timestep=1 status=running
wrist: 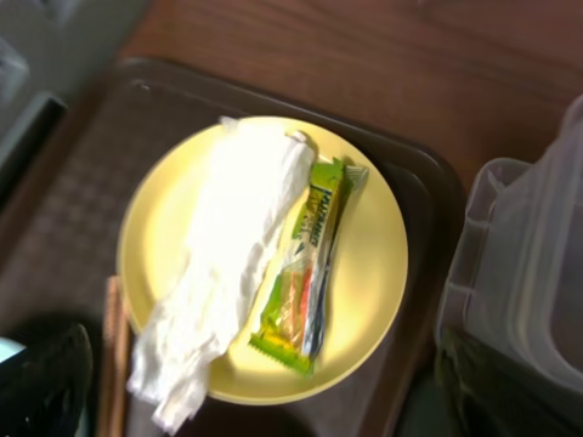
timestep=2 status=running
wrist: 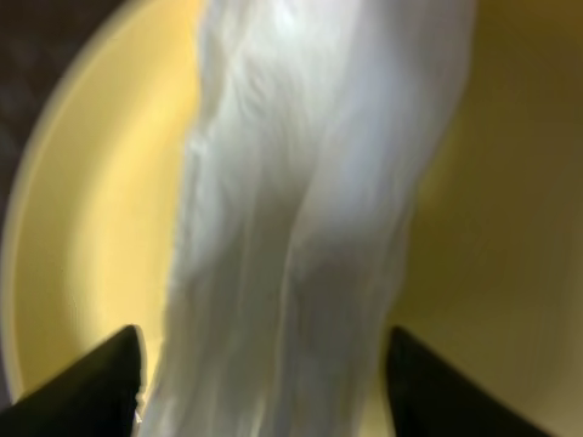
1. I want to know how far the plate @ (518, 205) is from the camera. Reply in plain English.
The camera sees the plate @ (518, 205) at a depth of 11.4 centimeters.
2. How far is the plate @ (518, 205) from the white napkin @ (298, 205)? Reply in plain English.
As the crow flies, the plate @ (518, 205) to the white napkin @ (298, 205) is 6.1 centimeters.
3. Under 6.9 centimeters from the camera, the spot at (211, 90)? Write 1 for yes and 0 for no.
0
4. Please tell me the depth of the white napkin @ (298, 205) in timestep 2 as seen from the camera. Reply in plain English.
The white napkin @ (298, 205) in timestep 2 is at a depth of 10.8 centimeters.
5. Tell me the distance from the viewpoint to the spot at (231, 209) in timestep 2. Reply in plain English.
The picture puts the spot at (231, 209) in timestep 2 at a depth of 10.8 centimeters.
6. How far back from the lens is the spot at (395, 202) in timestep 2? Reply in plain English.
The camera sees the spot at (395, 202) in timestep 2 at a depth of 10.9 centimeters.
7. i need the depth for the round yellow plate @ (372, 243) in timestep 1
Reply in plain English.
The camera depth at the round yellow plate @ (372, 243) in timestep 1 is 26.0 centimeters.
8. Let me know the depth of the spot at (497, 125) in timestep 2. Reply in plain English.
From the look of it, the spot at (497, 125) in timestep 2 is 11.6 centimeters from the camera.
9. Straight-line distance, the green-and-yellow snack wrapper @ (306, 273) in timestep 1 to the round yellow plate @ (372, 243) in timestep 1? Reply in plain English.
The distance from the green-and-yellow snack wrapper @ (306, 273) in timestep 1 to the round yellow plate @ (372, 243) in timestep 1 is 4.7 centimeters.
